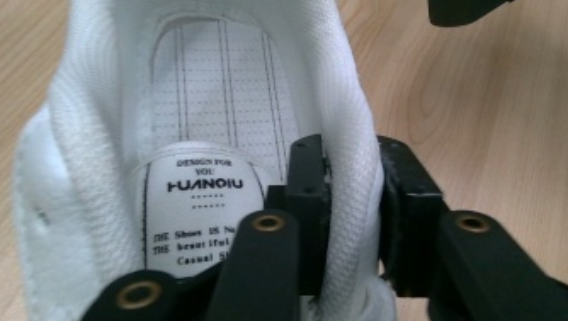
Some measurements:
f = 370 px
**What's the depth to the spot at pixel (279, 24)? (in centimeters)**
Looks like 15.9 cm.

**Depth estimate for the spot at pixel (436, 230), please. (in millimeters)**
It's 76 mm away.

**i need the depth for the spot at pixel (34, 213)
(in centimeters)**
8.3 cm, roughly.

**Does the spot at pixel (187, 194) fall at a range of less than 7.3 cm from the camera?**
no

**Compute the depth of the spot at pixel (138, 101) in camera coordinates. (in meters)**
I'd say 0.140 m.

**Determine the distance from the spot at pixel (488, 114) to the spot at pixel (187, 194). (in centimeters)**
20.4 cm

